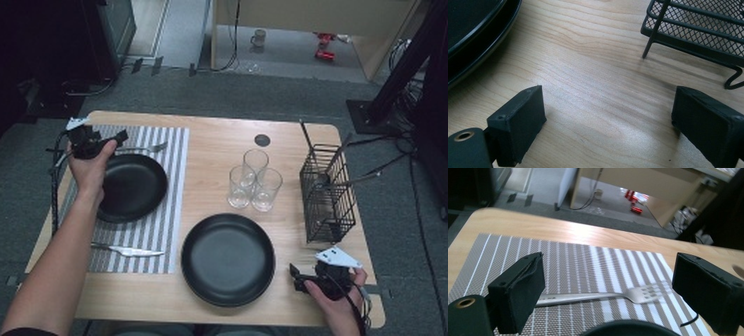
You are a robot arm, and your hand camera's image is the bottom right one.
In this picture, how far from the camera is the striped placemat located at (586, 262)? roughly 22.4 centimetres
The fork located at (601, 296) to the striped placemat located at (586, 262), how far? roughly 5.5 centimetres
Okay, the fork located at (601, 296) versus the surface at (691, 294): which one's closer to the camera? the surface at (691, 294)
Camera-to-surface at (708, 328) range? roughly 21.4 centimetres
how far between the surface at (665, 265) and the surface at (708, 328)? roughly 11.1 centimetres
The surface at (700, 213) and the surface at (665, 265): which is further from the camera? the surface at (700, 213)
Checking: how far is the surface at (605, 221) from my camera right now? roughly 156.9 centimetres
